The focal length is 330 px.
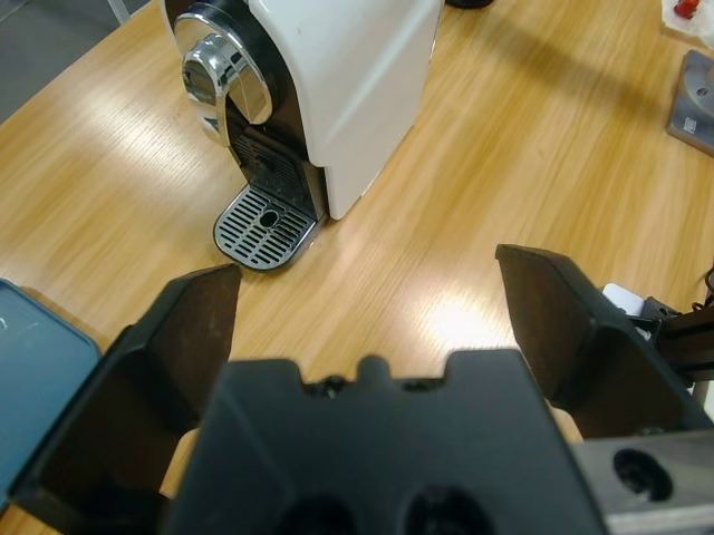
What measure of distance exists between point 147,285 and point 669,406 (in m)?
0.376

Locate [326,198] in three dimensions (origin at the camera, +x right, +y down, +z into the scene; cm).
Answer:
(-3.6, -8.4, 31.0)

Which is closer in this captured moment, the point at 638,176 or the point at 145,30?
the point at 638,176

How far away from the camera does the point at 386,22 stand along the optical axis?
22.4 centimetres

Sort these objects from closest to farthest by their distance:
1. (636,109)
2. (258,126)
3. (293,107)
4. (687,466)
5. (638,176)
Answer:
(687,466) → (293,107) → (258,126) → (638,176) → (636,109)

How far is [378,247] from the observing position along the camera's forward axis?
1.146 feet

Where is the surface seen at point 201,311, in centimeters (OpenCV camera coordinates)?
(-4.7, 0.7, 9.6)

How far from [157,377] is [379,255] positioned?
282mm

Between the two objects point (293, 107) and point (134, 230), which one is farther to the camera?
point (134, 230)

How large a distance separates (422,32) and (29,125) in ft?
1.497

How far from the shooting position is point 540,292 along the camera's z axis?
96mm

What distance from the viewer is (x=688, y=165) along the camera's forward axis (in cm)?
40.6

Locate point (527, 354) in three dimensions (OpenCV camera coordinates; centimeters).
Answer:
(5.1, 2.1, 10.4)

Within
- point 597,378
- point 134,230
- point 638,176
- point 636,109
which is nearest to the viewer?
point 597,378

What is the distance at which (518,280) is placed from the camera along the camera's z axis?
110mm

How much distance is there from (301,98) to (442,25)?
1.344 ft

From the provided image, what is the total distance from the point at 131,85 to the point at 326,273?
348 mm

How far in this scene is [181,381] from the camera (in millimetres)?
83

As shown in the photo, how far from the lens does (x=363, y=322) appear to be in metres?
0.323

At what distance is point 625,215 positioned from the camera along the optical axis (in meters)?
0.376

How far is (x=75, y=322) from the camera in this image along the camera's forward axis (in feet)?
1.009

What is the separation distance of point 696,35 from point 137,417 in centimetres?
80.9

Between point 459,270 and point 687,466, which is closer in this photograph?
point 687,466
